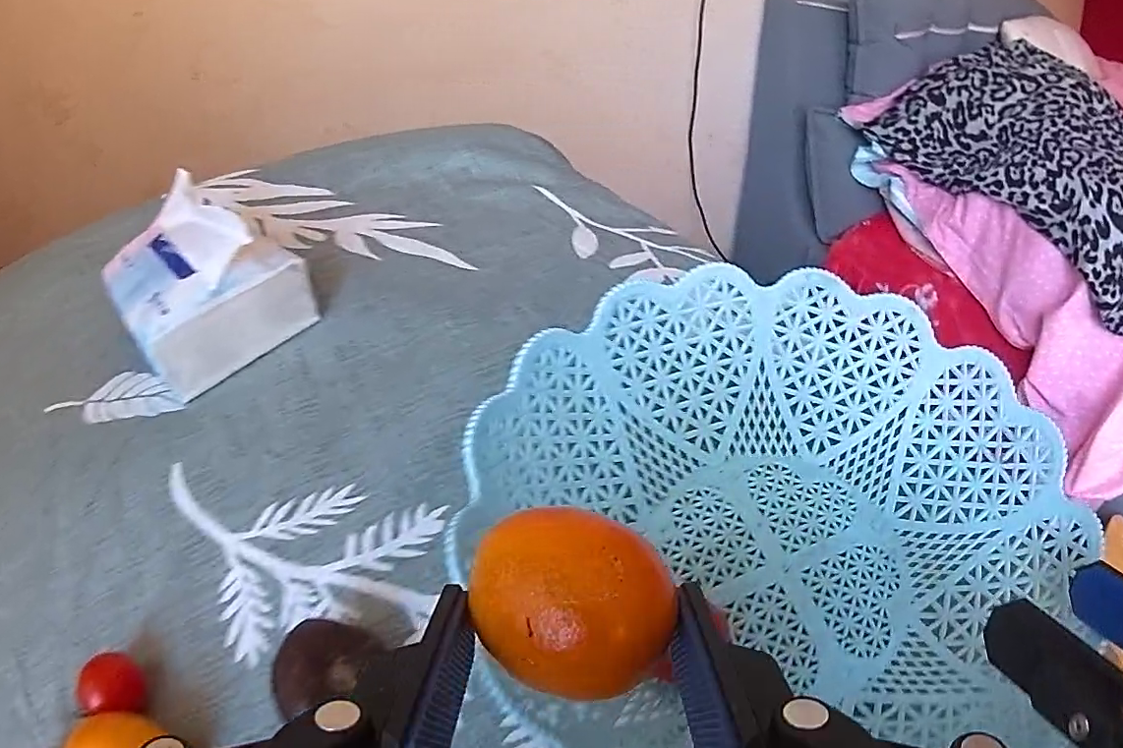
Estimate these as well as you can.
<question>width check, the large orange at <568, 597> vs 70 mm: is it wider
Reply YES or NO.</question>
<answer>NO.</answer>
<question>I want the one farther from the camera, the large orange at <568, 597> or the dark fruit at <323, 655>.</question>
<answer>The dark fruit.</answer>
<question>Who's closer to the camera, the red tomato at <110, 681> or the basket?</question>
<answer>The red tomato.</answer>
